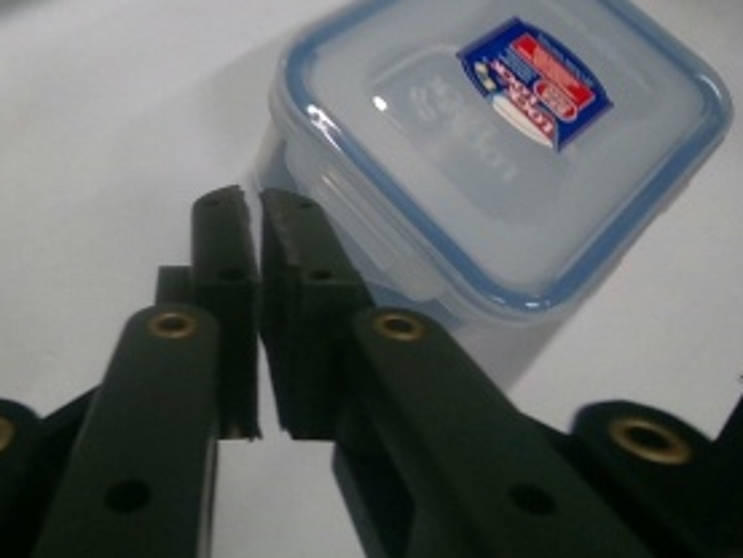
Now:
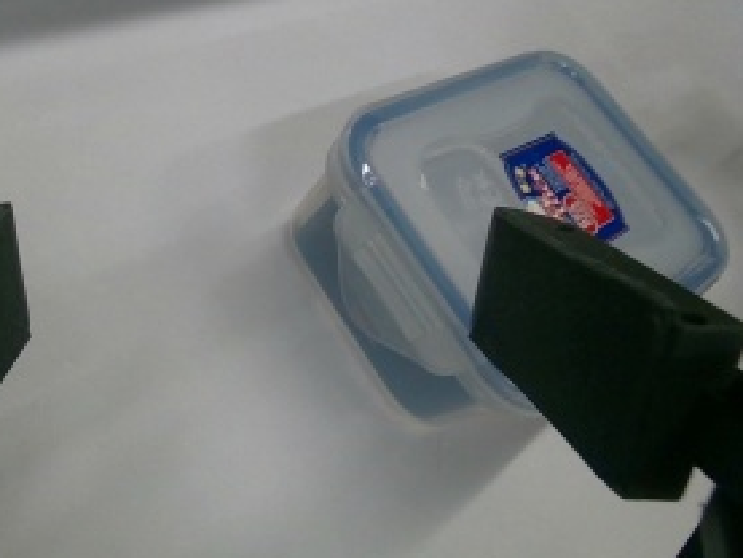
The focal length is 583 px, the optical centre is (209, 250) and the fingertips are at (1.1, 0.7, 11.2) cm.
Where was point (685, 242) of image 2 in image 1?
[682, 106]
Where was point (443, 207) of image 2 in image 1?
[400, 124]
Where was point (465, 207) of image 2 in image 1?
[422, 119]
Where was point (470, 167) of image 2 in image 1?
[426, 74]
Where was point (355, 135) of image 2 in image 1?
[291, 66]
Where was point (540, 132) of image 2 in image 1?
[501, 19]
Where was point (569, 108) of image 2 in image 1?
out of view
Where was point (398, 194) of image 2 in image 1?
[346, 119]
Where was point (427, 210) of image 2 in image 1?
[382, 130]
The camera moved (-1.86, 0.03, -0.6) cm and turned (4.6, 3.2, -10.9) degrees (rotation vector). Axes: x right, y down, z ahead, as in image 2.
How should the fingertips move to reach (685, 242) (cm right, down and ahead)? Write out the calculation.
In image 1: (682, 106)
Lens distortion: small
With the camera's turn undone = (682, 106) rotated by (-4.6, -3.2, 10.9) degrees = (639, 243)
Parallax in x = 639 - 685 = -46 px
Pixels from centre = 639 - 209 = 430 px
Depth = (focal length · move right - pixels from centre · move ahead) / parallax = (583 · (-1.86) - 430 · (-0.6)) / (-46) = (-1084.38 - (-258)) / (-46) = -826.38 / (-46) = 18.0 cm
Right of the camera ≈ 14.9 cm
Down from the camera ≈ -0.3 cm
From the fingertips = (right, down, depth) - fingertips = (14.9, -0.3, 18.0) - (1.1, 0.7, 11.2) = (13.8, -1.0, 6.8) cm
Between the fingers? no
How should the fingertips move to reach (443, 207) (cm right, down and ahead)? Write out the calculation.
In image 1: (400, 124)
Lens distortion: small
With the camera's turn undone = (400, 124) rotated by (-4.6, -3.2, 10.9) degrees = (378, 208)
Parallax in x = 378 - 443 = -65 px
Pixels from centre = 378 - 209 = 169 px
Depth = (focal length · move right - pixels from centre · move ahead) / parallax = (583 · (-1.86) - 169 · (-0.6)) / (-65) = (-1084.38 - (-101.4)) / (-65) = -982.98 / (-65) = 15.1 cm
Right of the camera = (x - centre x) · depth / focal length = (443 - 209) · 15.1 / 583 = 6.1 cm
Down from the camera = (y - centre y) · depth / focal length = (207 - 250) · 15.1 / 583 = -1.1 cm
From the fingertips = (right, down, depth) - fingertips = (6.1, -1.1, 15.1) - (1.1, 0.7, 11.2) = (5.0, -1.8, 3.9) cm
Between the fingers? no
